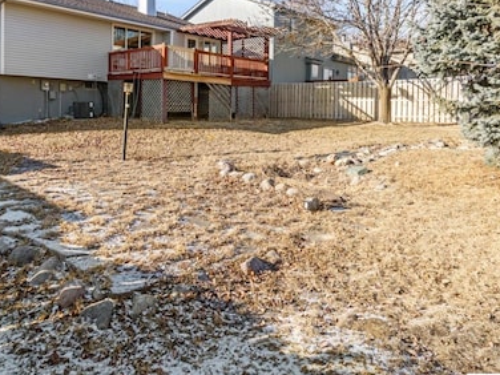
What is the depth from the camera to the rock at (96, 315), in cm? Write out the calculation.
Edges: (81, 313), (113, 313)
True size parallel to the image plane: about 23.2 cm
Size in pixels = 113 - 81 = 32 px
Focal length: about 420 px
Depth = focal length * true size / size in pixels = 420 * 23.2 / 32 = 304.5 cm
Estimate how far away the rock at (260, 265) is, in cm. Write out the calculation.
Edges: (243, 271), (273, 263)
True size parallel to the image plane: about 27.9 cm
Size in pixels = sqrt((273 - 243)^2 + (271 - 263)^2) = 31 px
Depth = focal length * true size / size in pixels = 420 * 27.9 / 31 = 378.0 cm
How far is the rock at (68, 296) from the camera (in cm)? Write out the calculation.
Edges: (57, 305), (82, 285)
True size parallel to the image plane: about 24.3 cm
Size in pixels = sqrt((82 - 57)^2 + (305 - 285)^2) = 32 px
Depth = focal length * true size / size in pixels = 420 * 24.3 / 32 = 318.9 cm
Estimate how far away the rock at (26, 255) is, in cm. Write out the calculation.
Edges: (8, 259), (40, 248)
True size parallel to the image plane: about 32.4 cm
Size in pixels = sqrt((40 - 8)^2 + (259 - 248)^2) = 34 px
Depth = focal length * true size / size in pixels = 420 * 32.4 / 34 = 400.2 cm
